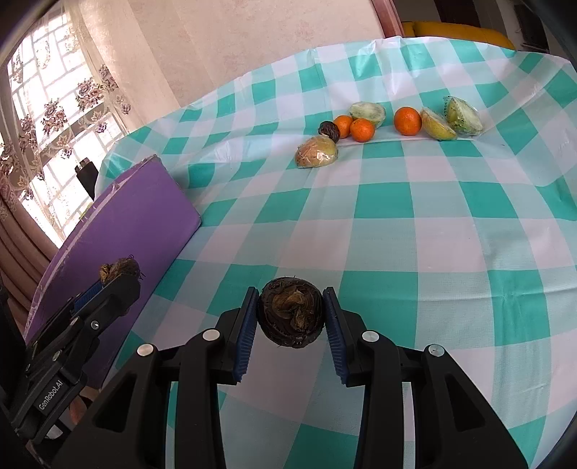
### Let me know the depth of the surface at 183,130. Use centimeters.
47.1 centimeters

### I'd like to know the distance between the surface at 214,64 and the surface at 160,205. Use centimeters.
93.7 centimeters

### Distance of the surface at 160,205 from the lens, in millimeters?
239 millimeters

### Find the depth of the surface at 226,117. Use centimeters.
46.4 centimeters

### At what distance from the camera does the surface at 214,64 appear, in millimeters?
743 millimeters

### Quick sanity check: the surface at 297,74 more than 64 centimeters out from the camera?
no

